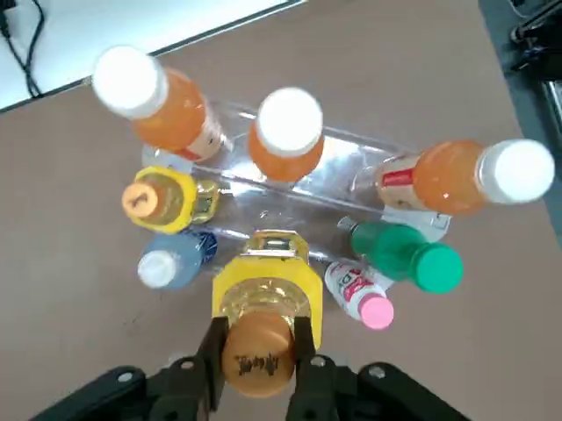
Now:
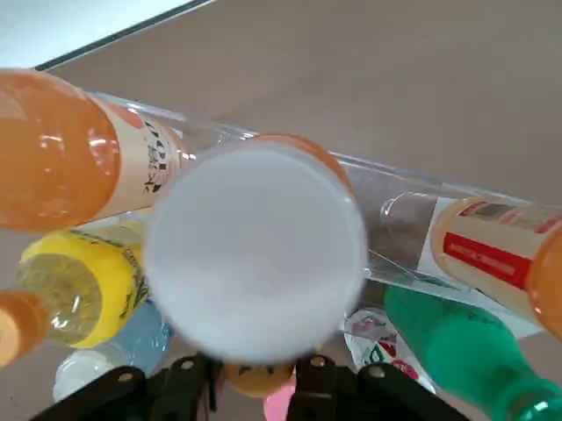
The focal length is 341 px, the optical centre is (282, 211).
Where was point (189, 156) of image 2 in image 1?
[222, 130]
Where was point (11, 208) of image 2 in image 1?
[167, 129]
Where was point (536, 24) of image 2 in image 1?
[455, 52]
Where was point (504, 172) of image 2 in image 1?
hidden
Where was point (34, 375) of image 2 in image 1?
[78, 320]
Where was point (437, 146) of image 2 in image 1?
[390, 136]
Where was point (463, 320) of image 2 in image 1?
[395, 229]
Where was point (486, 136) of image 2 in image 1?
[425, 130]
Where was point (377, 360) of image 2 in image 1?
[346, 280]
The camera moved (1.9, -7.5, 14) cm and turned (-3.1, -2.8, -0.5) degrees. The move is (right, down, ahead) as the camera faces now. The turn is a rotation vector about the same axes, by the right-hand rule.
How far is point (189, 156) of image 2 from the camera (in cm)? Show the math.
Same point in image 1: (222, 130)
Lens distortion: small
Corrected for the turn = (222, 130) rotated by (3.1, 2.8, 0.5) degrees = (239, 110)
Parallax in x = 239 − 189 = 50 px
Pixels from centre = 239 − 282 = -43 px
Depth = (focal length × move right − pixels from centre × move ahead) ÷ parallax = (341 × 1.9 − (-43) × 14) ÷ 50 = (647.9 − (-602)) ÷ 50 = 1249.9 ÷ 50 = 25.0 cm
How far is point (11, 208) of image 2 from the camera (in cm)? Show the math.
Same point in image 1: (167, 129)
Lens distortion: small
Corrected for the turn = (167, 129) rotated by (3.1, 2.8, 0.5) degrees = (185, 110)
Parallax in x = 185 − 11 = 174 px
Pixels from centre = 185 − 282 = -97 px
Depth = (focal length × move right − pixels from centre × move ahead) ÷ parallax = (341 × 1.9 − (-97) × 14) ÷ 174 = (647.9 − (-1358)) ÷ 174 = 2005.9 ÷ 174 = 11.5 cm
